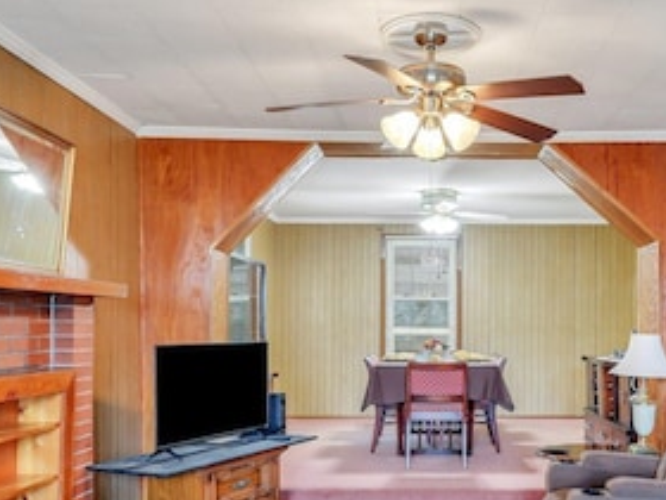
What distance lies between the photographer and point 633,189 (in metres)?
4.38

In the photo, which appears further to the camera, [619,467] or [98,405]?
[98,405]

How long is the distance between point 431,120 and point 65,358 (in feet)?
6.53

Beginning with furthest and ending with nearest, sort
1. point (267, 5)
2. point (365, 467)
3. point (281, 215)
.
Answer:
point (281, 215) > point (365, 467) > point (267, 5)

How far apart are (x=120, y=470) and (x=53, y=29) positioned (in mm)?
1899

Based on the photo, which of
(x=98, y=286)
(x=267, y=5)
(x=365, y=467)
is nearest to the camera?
(x=267, y=5)

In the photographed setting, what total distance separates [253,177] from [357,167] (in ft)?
5.08

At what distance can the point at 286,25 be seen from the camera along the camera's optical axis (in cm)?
313

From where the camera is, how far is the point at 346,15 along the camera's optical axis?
3.01m

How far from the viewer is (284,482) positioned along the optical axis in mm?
4994

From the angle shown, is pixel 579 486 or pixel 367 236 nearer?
pixel 579 486

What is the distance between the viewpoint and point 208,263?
4.62 m

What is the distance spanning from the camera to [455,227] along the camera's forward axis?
7254 mm

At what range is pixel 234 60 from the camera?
3.56 metres

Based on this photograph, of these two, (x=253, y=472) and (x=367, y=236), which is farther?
(x=367, y=236)

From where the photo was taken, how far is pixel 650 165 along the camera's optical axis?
14.3 ft

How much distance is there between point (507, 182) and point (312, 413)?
391 centimetres

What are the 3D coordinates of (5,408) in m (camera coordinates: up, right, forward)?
(-0.68, -1.34, 3.24)

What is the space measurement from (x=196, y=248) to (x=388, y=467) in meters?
2.25

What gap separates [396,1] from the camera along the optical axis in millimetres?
2860

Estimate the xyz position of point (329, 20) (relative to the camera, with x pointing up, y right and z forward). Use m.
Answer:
(0.88, 0.01, 3.06)

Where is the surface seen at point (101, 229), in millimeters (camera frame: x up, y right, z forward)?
(82, -1213, 4229)

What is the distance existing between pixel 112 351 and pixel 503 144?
2623 mm
